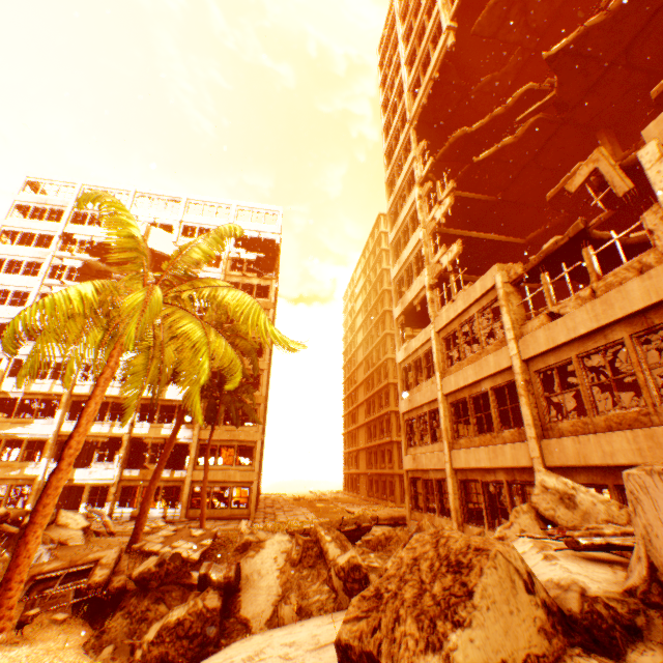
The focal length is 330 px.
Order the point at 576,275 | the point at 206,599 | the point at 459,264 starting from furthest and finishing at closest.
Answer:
the point at 459,264
the point at 576,275
the point at 206,599

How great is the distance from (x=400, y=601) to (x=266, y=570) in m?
6.22

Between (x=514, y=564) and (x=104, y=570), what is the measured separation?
30.9ft

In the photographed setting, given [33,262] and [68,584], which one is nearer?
[68,584]

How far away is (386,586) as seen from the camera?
3105 millimetres

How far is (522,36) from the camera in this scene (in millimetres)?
17672

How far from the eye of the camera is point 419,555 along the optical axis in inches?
126

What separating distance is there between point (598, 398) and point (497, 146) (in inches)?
529

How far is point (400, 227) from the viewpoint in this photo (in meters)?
22.3

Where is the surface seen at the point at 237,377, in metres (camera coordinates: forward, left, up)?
(9.37, 2.65, -1.30)

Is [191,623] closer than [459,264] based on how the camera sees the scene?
Yes

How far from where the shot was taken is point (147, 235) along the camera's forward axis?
37.8m

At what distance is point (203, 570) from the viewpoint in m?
7.34

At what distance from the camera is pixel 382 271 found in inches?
1700

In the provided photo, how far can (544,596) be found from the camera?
8.61ft

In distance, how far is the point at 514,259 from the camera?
20.9m

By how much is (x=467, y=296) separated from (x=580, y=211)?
9.56 m

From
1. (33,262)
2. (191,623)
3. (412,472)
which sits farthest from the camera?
(33,262)

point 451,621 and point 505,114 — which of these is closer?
point 451,621

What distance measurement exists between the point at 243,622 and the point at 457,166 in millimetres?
28419

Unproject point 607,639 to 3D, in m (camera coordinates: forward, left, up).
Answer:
(2.48, -2.07, -2.31)

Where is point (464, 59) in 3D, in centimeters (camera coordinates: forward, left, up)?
(2128, -855, 1746)

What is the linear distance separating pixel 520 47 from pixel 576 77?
20.6 ft
